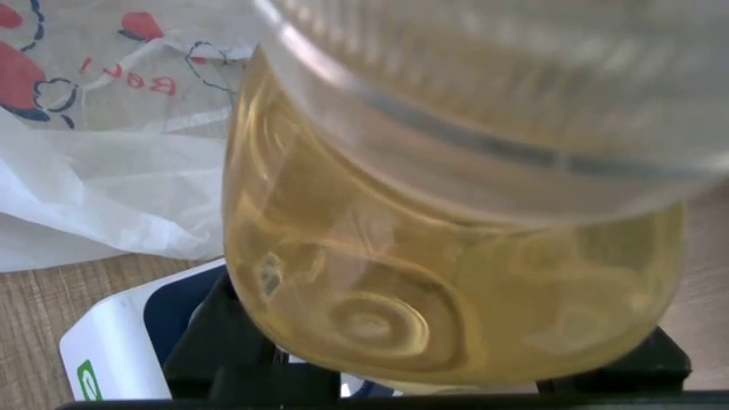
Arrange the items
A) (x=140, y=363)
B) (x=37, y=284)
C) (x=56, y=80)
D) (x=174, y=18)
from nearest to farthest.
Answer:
1. (x=140, y=363)
2. (x=37, y=284)
3. (x=56, y=80)
4. (x=174, y=18)

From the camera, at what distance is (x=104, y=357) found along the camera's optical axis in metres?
0.13

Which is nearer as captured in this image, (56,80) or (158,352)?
(158,352)

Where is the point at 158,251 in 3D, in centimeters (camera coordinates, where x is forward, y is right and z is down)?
(16.7, -9.2, 2.2)

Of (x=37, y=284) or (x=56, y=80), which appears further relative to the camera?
(x=56, y=80)

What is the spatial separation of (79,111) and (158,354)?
0.16 metres

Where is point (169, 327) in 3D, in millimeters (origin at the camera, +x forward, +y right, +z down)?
(135, -71, 45)

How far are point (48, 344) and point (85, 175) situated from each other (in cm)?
8.1

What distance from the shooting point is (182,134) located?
245 mm

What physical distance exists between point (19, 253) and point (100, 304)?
0.168ft

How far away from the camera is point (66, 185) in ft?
0.48

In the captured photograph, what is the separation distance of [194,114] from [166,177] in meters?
0.06

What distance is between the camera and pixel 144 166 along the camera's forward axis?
0.700ft

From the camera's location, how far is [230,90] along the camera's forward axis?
0.969ft

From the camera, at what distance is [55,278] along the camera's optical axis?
16.4 centimetres

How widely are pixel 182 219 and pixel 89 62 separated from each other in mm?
123

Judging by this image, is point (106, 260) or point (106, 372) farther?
point (106, 260)

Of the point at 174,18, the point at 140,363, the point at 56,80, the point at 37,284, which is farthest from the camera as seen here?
the point at 174,18

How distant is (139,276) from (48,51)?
0.14 m

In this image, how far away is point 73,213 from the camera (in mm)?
147

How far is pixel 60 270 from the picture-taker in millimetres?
167

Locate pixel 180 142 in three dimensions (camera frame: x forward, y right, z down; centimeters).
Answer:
(24.1, -11.9, -3.9)

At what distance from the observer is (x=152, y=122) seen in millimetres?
235
